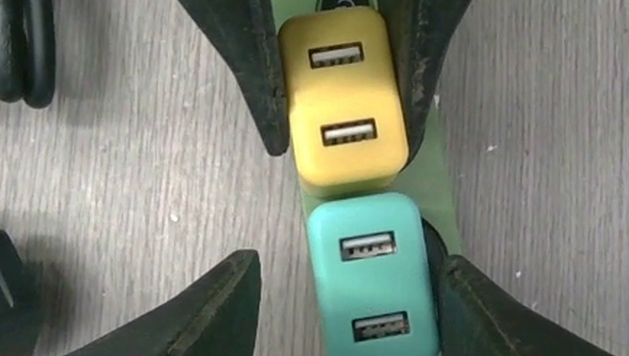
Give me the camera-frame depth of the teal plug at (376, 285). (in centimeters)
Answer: about 13.7 centimeters
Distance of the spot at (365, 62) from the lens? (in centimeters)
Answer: about 14.2 centimeters
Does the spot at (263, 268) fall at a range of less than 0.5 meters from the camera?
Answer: yep
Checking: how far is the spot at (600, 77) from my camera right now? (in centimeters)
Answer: about 21.9 centimeters
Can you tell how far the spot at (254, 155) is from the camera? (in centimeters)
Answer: about 21.7 centimeters
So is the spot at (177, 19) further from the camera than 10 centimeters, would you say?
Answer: yep
